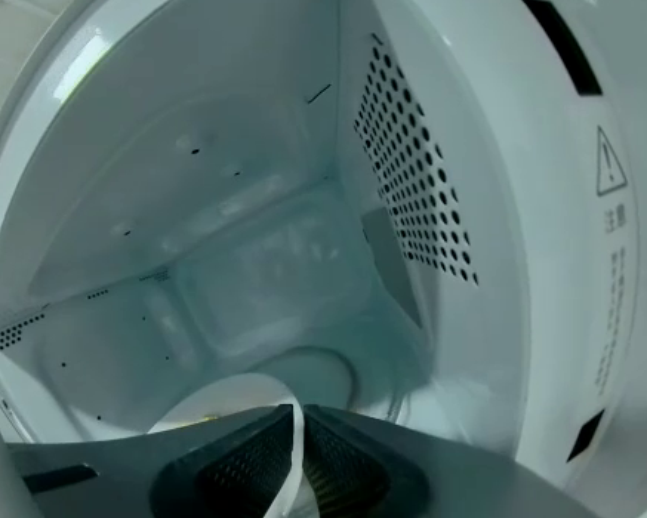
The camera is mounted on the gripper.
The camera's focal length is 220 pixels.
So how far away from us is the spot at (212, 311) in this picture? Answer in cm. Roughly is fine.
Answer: Roughly 31 cm
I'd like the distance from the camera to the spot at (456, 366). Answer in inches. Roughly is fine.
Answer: Roughly 3 in
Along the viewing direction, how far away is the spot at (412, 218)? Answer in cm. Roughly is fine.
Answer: Roughly 8 cm
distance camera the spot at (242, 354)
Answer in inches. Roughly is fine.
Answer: Roughly 12 in
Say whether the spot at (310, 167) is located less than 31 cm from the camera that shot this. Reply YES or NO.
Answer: YES
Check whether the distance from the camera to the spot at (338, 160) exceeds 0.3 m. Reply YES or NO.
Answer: NO
